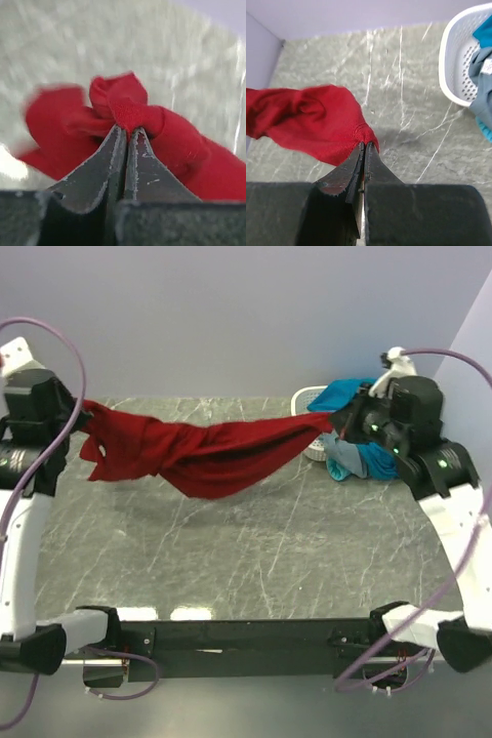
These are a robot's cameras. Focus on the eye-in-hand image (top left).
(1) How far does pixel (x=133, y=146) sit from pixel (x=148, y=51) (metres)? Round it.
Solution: 0.51 metres.
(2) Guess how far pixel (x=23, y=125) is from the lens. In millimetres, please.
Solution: 522 millimetres.
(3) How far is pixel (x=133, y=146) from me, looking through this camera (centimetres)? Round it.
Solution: 12 centimetres.
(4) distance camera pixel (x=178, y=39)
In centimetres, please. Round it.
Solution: 63 centimetres.
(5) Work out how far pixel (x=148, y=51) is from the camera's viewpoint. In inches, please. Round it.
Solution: 24 inches.
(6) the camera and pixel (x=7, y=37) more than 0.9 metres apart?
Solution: No.
